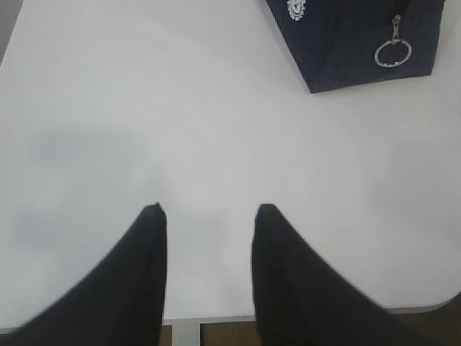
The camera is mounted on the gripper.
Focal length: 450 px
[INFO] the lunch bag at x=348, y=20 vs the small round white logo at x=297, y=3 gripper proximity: lunch bag
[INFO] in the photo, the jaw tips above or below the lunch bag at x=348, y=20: below
